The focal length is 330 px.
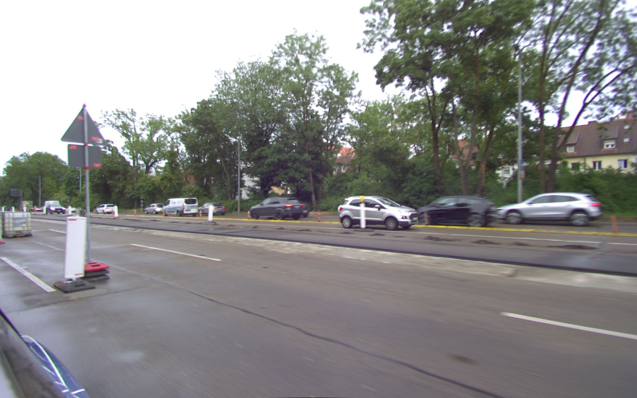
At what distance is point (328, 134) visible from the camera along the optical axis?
3193 centimetres

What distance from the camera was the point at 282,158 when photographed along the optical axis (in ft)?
106

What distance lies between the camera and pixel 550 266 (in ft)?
23.1

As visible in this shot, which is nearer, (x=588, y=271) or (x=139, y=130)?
(x=588, y=271)

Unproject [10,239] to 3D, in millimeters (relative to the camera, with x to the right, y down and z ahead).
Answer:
(-14529, 1950, 15879)

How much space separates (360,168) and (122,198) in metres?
45.4

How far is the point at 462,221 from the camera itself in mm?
16334

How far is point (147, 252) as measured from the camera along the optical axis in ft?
34.0

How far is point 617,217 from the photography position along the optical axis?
48.7ft

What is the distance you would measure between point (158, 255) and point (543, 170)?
2259cm

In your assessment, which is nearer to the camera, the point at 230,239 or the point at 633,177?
the point at 230,239

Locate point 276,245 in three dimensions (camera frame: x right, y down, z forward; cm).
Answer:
(-130, 163, 1167)

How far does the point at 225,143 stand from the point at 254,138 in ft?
26.8

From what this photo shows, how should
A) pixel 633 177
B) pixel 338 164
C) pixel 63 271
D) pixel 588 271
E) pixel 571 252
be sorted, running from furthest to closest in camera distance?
pixel 338 164
pixel 633 177
pixel 571 252
pixel 63 271
pixel 588 271

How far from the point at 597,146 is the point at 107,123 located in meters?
76.6

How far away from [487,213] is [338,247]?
8920 mm

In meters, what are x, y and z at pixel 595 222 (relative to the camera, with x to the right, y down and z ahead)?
(13.05, 1.09, 15.33)

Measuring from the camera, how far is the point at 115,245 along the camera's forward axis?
12462mm

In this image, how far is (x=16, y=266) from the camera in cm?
840

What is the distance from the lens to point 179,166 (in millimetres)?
50485

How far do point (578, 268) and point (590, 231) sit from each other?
7.75 meters

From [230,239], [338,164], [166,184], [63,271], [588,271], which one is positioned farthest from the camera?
[166,184]

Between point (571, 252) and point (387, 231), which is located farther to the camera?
point (387, 231)
